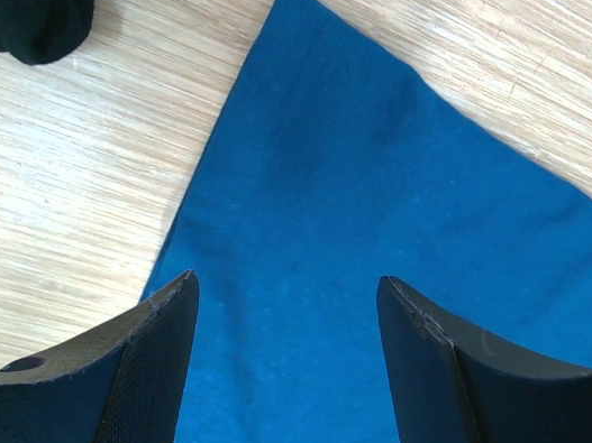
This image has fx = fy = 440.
How far do I need to slide sideways to line up with the navy cloth at (340, 177) (cm)? Roughly is fine. Spell it out. two centimetres to the right
How far is it, along the gripper's heading, from the fingertips to the navy cloth at (340, 177) (cm)? Roughly is fine. Spell it out. six centimetres
